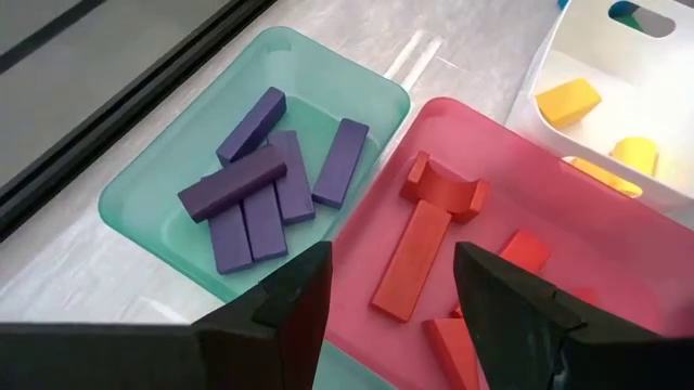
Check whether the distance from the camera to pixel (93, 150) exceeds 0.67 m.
no
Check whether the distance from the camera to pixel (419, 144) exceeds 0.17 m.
yes
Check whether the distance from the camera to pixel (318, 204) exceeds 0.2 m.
yes
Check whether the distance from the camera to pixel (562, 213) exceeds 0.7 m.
no
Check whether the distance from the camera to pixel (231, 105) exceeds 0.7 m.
no
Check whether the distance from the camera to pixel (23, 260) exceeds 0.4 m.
no
